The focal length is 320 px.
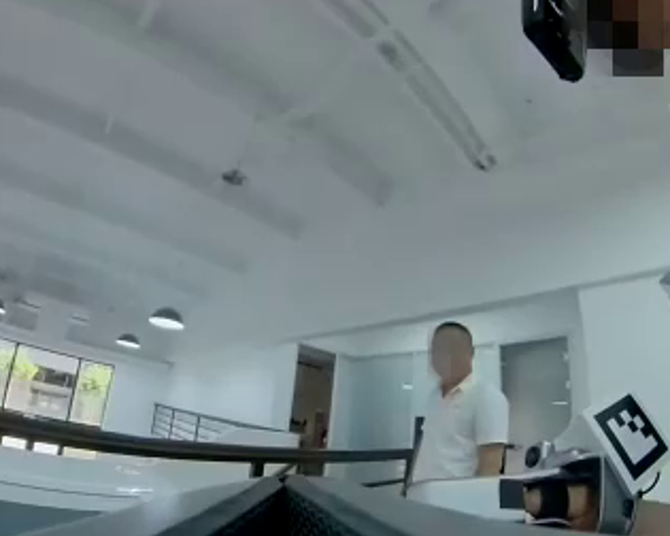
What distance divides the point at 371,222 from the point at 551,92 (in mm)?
2383

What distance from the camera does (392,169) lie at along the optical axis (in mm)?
3705

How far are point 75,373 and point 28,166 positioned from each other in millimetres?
4476

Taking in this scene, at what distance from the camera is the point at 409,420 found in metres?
5.038

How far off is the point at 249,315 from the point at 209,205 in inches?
76.18

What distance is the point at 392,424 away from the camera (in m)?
5.181

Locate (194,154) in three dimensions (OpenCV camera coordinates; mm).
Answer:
(-1662, -1433, 3633)

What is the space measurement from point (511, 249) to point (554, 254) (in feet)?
1.255

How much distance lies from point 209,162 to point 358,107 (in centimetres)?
195.6

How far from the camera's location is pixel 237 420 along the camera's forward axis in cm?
506.9

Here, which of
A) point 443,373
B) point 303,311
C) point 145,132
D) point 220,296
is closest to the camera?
point 443,373

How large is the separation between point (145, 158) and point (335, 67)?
96.37 inches

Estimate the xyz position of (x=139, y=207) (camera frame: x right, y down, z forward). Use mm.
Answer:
(-2933, -1006, 4356)

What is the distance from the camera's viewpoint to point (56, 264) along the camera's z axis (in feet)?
16.816

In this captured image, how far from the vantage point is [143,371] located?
6240 millimetres

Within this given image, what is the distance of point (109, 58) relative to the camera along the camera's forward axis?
2.384 m

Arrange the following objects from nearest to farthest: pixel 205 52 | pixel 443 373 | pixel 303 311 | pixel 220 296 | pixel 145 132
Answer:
pixel 443 373
pixel 205 52
pixel 145 132
pixel 303 311
pixel 220 296

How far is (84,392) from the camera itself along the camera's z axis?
208.73 inches

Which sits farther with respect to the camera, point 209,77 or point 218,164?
point 218,164

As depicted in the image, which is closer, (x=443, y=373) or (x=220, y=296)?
(x=443, y=373)

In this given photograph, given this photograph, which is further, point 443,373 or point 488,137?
point 488,137

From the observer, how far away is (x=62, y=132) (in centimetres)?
300.4

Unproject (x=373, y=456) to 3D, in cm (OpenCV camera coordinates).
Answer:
(31.7, 137.5, 213.3)
